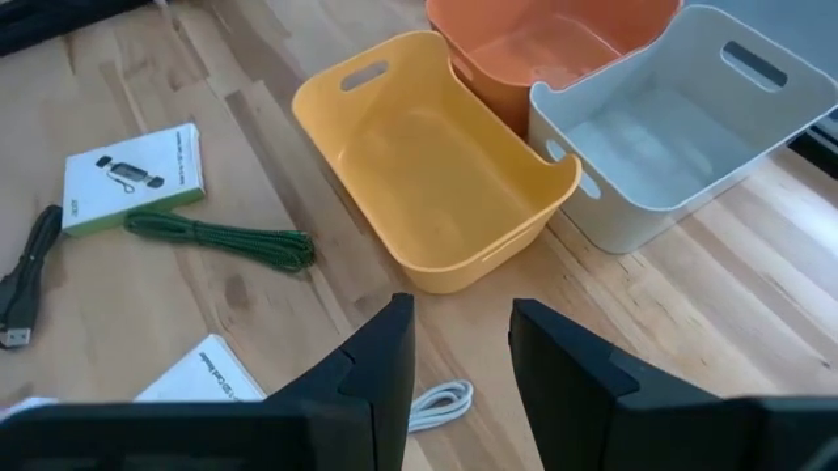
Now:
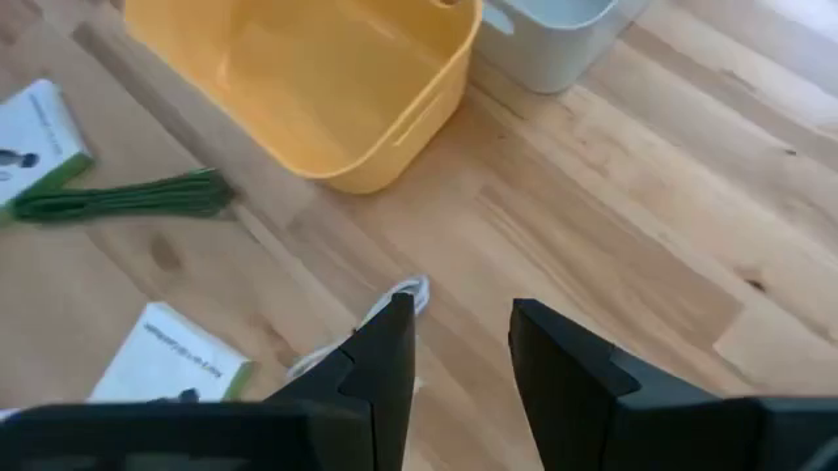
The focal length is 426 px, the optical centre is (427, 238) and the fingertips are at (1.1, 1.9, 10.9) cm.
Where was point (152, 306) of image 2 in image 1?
[212, 338]
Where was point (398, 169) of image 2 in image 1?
[471, 280]
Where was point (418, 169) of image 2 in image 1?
[484, 284]
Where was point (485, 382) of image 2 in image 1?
out of view
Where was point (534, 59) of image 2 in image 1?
[609, 223]
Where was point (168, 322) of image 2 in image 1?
[222, 357]
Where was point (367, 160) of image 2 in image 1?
[461, 267]
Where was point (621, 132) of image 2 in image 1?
[670, 304]
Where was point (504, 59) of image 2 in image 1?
[581, 215]
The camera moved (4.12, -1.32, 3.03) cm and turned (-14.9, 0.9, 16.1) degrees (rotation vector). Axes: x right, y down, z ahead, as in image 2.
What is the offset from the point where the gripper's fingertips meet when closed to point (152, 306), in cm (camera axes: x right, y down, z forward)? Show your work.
Same point in image 1: (212, 338)
Lens distortion: small
Without the rotation = (212, 338) rotated by (14.9, -0.9, -16.1) degrees = (233, 281)
Disparity in x = 233 - 152 = 81 px
Pixels from centre = 233 - 427 = -194 px
Depth = (focal length · move right - pixels from centre · move ahead) / disparity = (426 · 4.12 - (-194) · 3.03) / 81 = (1755.12 - (-587.82)) / 81 = 2342.94 / 81 = 28.9 cm
Right of the camera ≈ -18.8 cm
Down from the camera ≈ 4.7 cm
From the fingertips = (right, down, depth) - fingertips = (-18.8, 4.7, 28.9) - (1.1, 1.9, 10.9) = (-19.9, 2.8, 18.0) cm
Would closing now pinch that exact spot? no
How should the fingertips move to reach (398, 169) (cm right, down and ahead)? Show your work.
Same point in image 1: (471, 280)
Lens distortion: small
Without the rotation = (471, 280) rotated by (14.9, -0.9, -16.1) degrees = (459, 157)
Disparity in x = 459 - 398 = 61 px
Pixels from centre = 459 - 427 = 32 px
Depth = (focal length · move right - pixels from centre · move ahead) / disparity = (426 · 4.12 - 32 · 3.03) / 61 = (1755.12 - 96.96) / 61 = 1658.16 / 61 = 27.2 cm
Right of the camera = (x - centre x) · depth / focal length = (398 - 427) · 27.2 / 426 = -1.9 cm
Down from the camera = (y - centre y) · depth / focal length = (169 - 238) · 27.2 / 426 = -4.4 cm
From the fingertips = (right, down, depth) - fingertips = (-1.9, -4.4, 27.2) - (1.1, 1.9, 10.9) = (-3.0, -6.3, 16.3) cm
Would closing now pinch that exact spot? no
